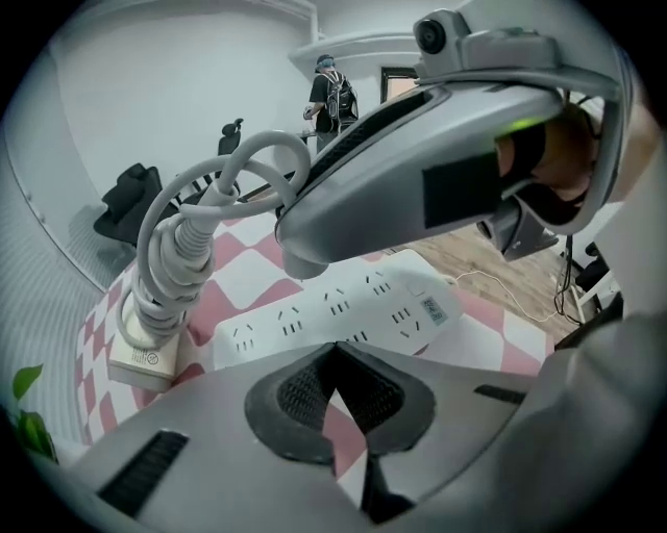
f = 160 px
Question: Need to know the nearer one: the point at (424, 243) or the point at (260, 341). Return JSON.
Answer: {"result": "point at (260, 341)"}

Question: How far away does the point at (264, 351) sit from the point where this was shot? Measure in mm. Return JSON.
Answer: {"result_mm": 106}

Question: What distance is the point at (281, 261) from the camera at? Measure in mm. Return JSON.
Answer: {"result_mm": 201}

Question: How far back from the lens is the point at (413, 246)? Measure in mm. Return JSON.
Answer: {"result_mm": 1296}

Question: Answer this for the image: the point at (293, 344) closer to the camera than the point at (242, 284)? Return JSON.
Answer: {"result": true}

